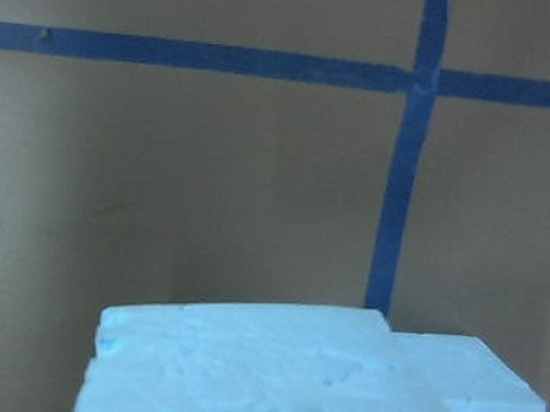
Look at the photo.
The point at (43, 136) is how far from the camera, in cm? 26.6 cm.
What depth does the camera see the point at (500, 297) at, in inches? 11.7 in.
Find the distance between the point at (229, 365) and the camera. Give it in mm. 133 mm.
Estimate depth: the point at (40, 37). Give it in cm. 25.8 cm.
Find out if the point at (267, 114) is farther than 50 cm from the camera No.
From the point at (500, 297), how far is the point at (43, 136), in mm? 186 mm.
